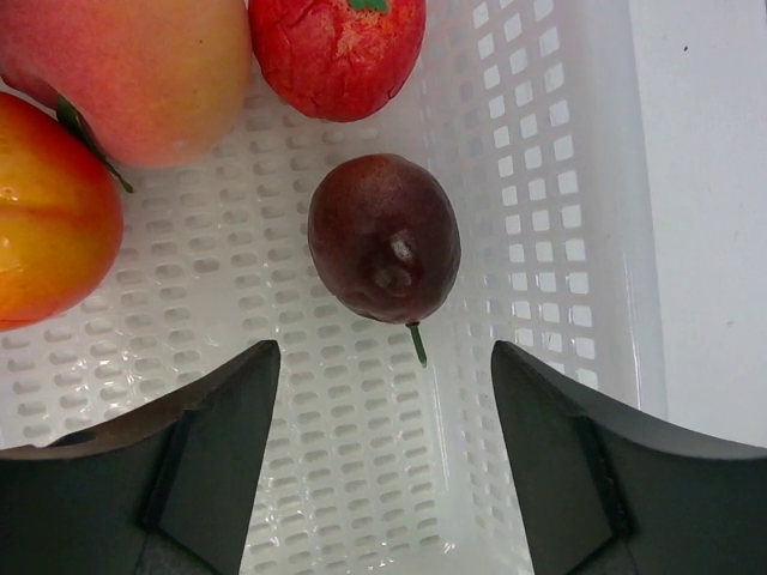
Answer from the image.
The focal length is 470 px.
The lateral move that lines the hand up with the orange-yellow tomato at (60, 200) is 4 in to the left.
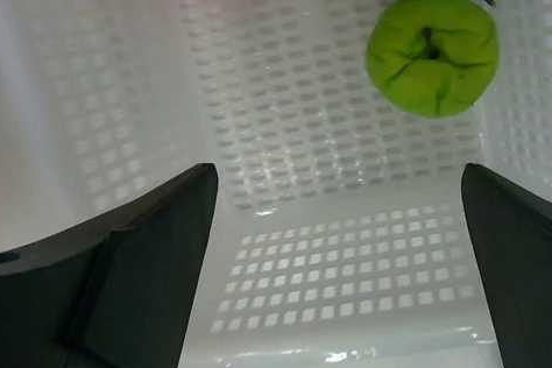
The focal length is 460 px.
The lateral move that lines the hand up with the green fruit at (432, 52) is 2 in to the right.
